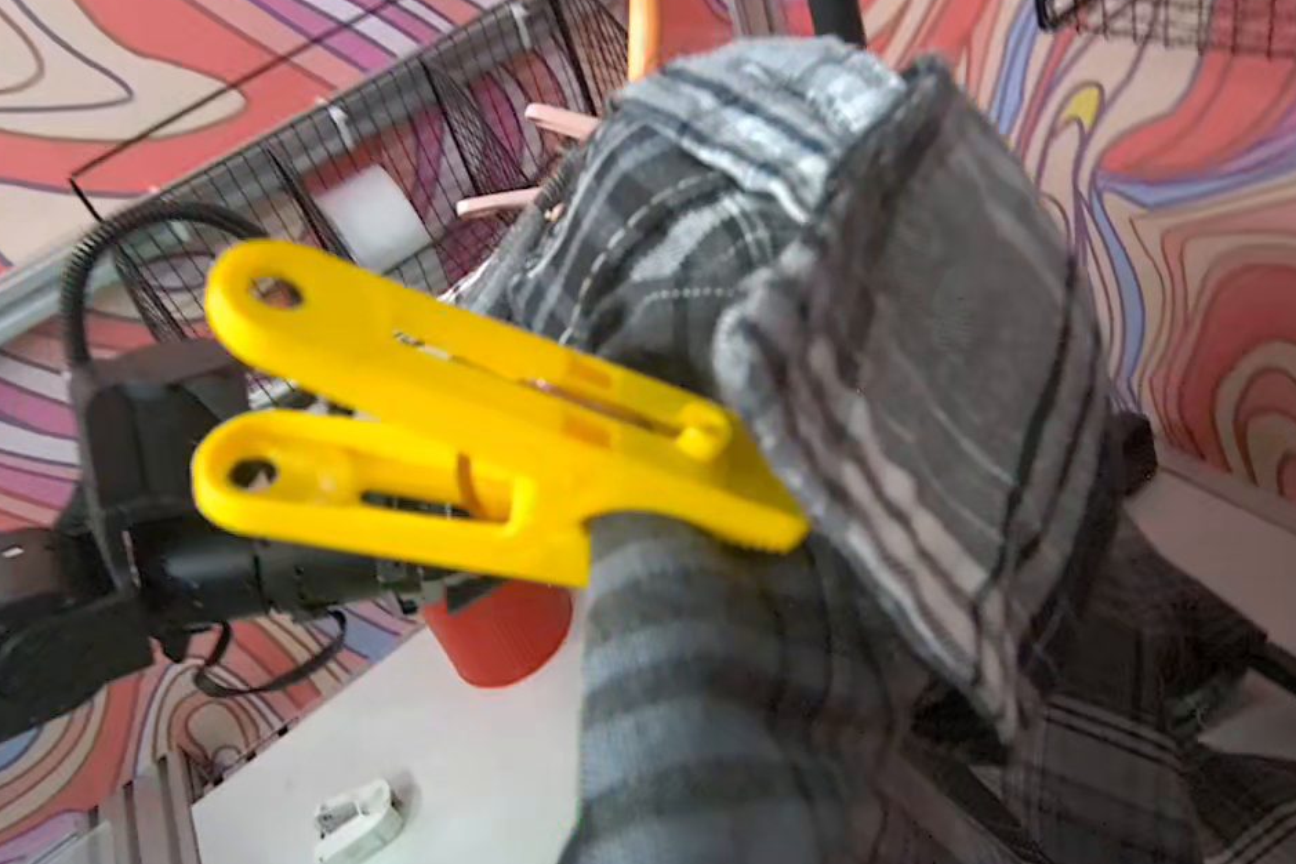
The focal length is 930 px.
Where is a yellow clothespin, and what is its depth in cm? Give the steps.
Pixel: (514, 431)
Opposite edges: (479, 572), (520, 330)
Size in the image = √((520 - 479)² + (572 - 330)²) = 245 px
Real size ≈ 2.4 cm
Distance = focal length · real size / size in the image = 930 · 2.4 / 245 = 9.1 cm
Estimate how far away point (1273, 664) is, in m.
0.527
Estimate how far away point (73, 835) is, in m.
0.748
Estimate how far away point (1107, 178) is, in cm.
65.7
